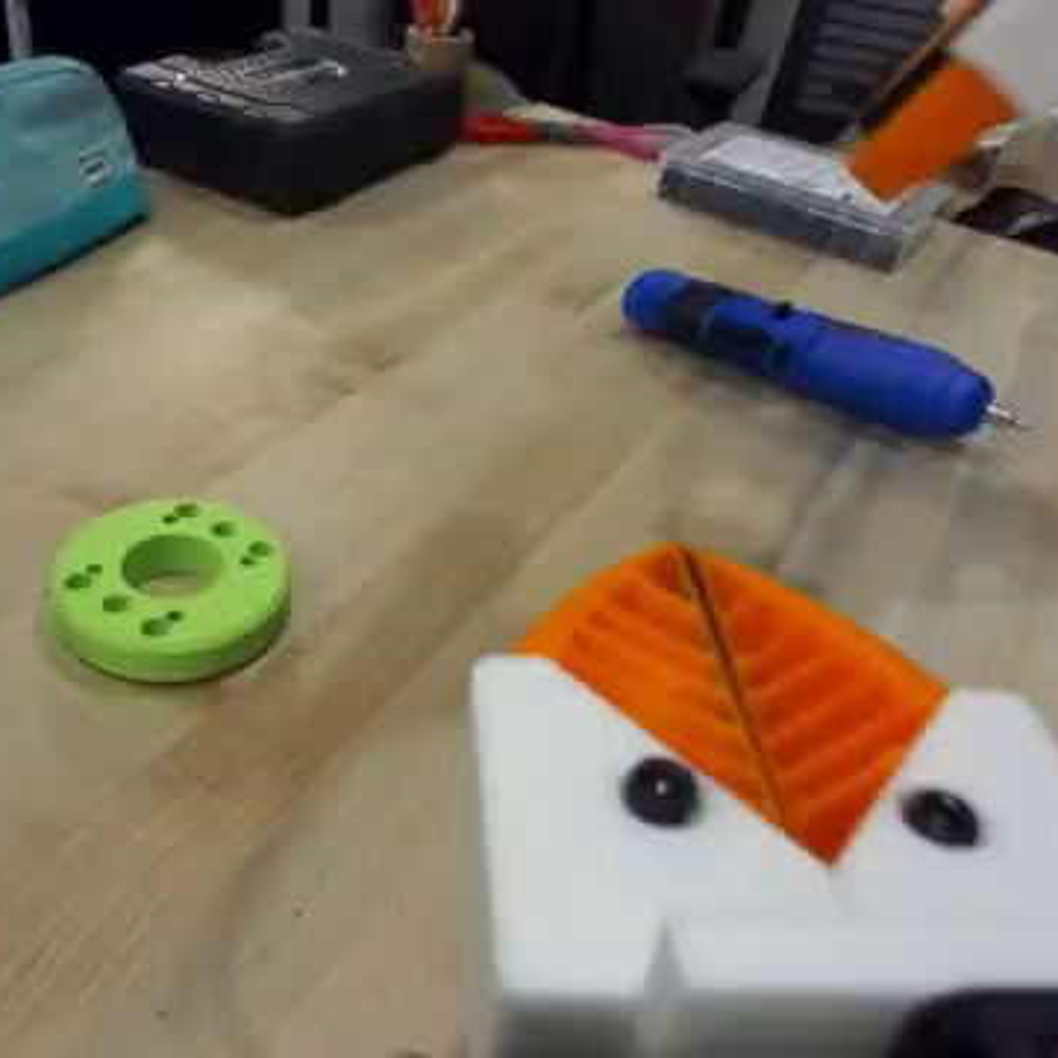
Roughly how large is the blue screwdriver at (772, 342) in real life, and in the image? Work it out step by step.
Physical size ≈ 22.9 cm
Edge pixels: (627, 294), (1023, 426)
Size in the image = √((1023 - 627)² + (426 - 294)²) = 417 px
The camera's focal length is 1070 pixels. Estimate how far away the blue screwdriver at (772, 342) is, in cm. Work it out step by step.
Depth = focal length · physical size / size in the image = 1070 · 22.9 / 417 = 58.8 cm
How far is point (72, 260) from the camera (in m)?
0.646
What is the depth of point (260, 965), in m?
0.305
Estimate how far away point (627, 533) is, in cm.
48.7
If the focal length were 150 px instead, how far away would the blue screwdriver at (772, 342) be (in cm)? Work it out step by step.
Depth = focal length · physical size / size in the image = 150 · 22.9 / 417 = 8.2 cm
